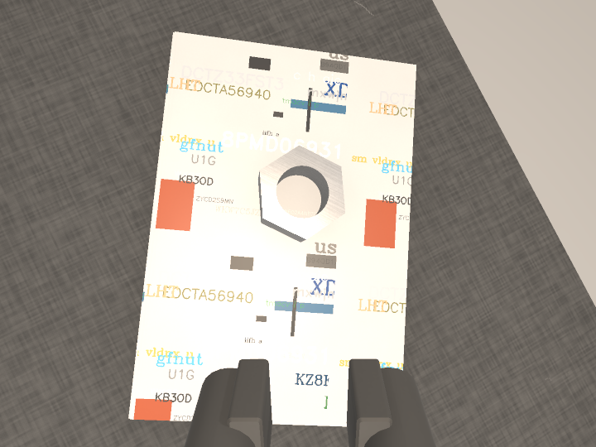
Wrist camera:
[INFO] viewer distance to the spot at pixel [314, 310]: 21.6 centimeters
[INFO] the nut near [315, 173] distance to camera: 20.8 centimeters
[INFO] the spot at pixel [324, 91] distance from lens: 22.9 centimeters
[INFO] the spot at pixel [276, 149] camera distance: 22.2 centimeters
[INFO] depth to the book near [254, 269]: 21.4 centimeters
